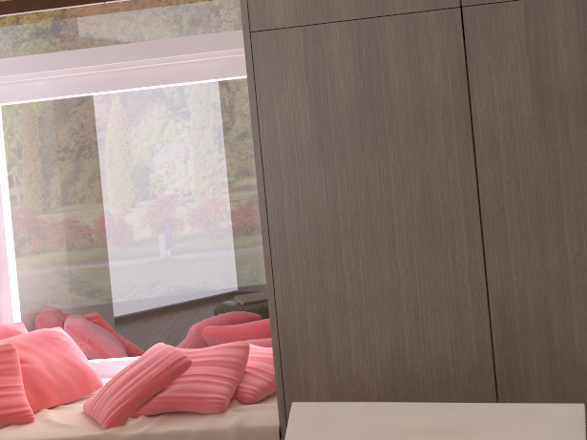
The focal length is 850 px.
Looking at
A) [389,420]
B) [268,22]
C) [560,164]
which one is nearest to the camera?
[389,420]

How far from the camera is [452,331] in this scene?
2641 millimetres

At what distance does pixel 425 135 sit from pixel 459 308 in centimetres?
56

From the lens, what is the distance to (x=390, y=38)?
2640 millimetres

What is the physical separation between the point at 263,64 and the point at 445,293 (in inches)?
36.7

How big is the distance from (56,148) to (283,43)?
54.5 inches

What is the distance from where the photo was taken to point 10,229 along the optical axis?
12.2 feet

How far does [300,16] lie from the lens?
2.70 meters

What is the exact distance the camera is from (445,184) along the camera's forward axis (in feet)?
8.61

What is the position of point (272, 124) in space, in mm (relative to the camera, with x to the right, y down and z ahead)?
(-67, -308, 2732)

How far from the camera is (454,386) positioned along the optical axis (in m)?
2.65

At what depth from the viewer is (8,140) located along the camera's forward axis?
12.2ft

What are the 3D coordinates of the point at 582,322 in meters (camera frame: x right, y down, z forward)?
(0.89, 0.32, 2.56)

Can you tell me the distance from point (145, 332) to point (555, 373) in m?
1.77

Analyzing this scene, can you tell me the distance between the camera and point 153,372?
9.95ft

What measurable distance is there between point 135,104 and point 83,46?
31 cm

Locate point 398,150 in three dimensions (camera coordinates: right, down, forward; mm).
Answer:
(331, -220, 2650)

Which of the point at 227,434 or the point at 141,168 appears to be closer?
the point at 227,434

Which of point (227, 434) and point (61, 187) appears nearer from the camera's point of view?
point (227, 434)

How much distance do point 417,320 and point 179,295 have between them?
1263 millimetres

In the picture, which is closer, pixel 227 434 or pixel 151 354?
pixel 227 434

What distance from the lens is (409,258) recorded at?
2.66 meters

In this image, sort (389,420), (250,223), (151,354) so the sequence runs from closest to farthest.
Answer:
(389,420) < (151,354) < (250,223)
